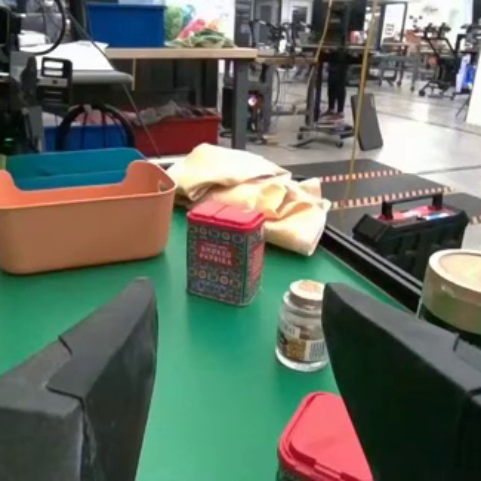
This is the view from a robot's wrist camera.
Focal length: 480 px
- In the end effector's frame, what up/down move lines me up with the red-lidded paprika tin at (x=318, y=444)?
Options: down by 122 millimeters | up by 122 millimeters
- down by 122 millimeters
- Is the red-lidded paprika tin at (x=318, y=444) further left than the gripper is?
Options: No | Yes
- No
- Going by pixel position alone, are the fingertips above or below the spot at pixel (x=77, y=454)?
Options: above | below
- above
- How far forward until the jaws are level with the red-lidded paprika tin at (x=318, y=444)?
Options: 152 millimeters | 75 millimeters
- 75 millimeters
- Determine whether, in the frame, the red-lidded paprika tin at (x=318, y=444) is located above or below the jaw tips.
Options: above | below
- below
